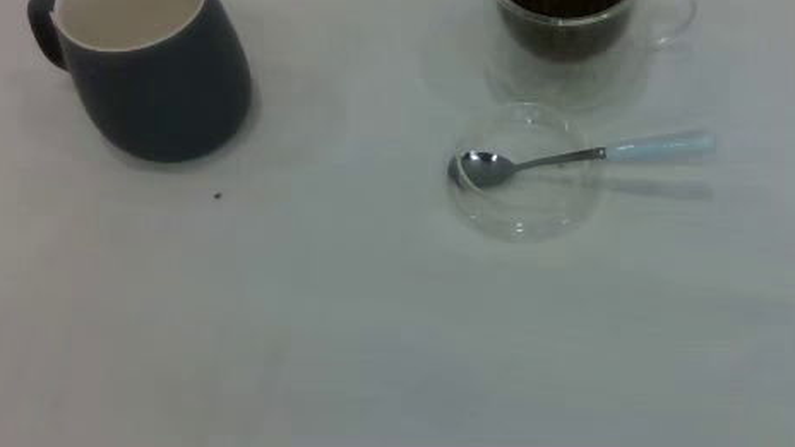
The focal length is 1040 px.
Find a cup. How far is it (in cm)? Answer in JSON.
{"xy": [149, 59], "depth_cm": 53.3}
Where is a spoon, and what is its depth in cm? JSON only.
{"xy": [579, 158], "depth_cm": 59.9}
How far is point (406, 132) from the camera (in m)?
0.62
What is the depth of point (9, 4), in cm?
68.9
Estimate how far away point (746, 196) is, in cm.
58.1
